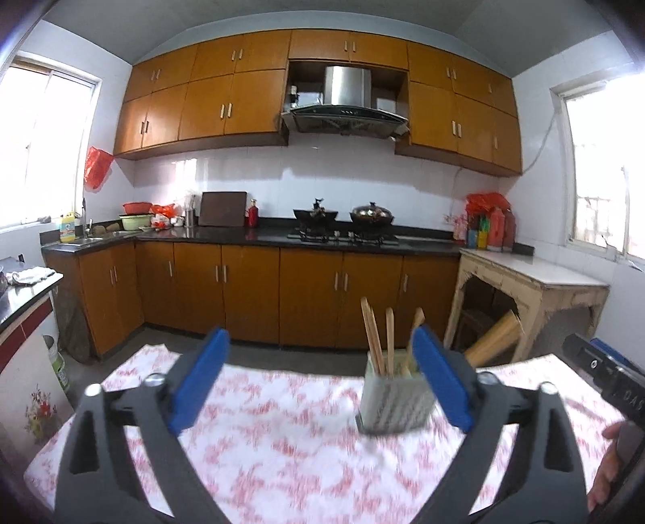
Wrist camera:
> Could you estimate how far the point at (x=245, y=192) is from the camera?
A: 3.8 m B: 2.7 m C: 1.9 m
C: 1.9 m
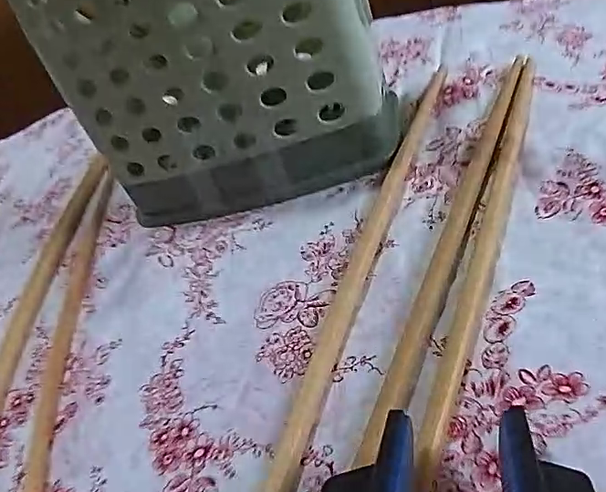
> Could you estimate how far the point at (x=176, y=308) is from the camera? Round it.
0.2 m.
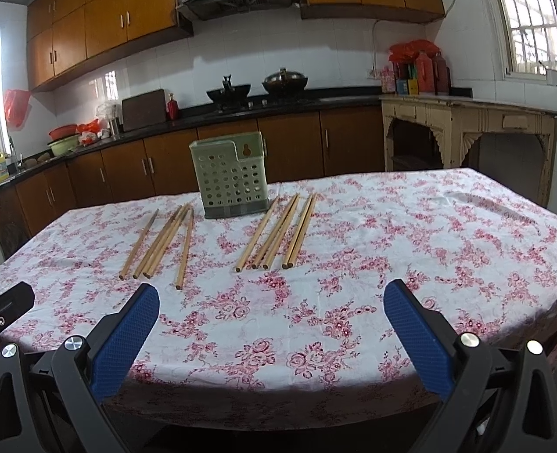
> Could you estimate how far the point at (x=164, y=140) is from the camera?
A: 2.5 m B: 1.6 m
B: 1.6 m
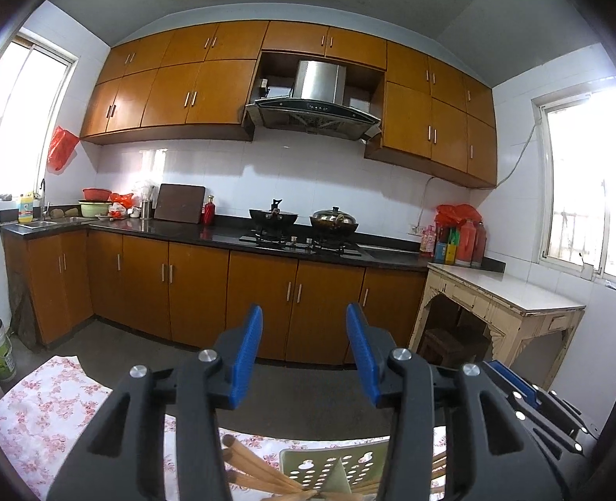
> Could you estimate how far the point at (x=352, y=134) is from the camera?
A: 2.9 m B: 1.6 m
B: 1.6 m
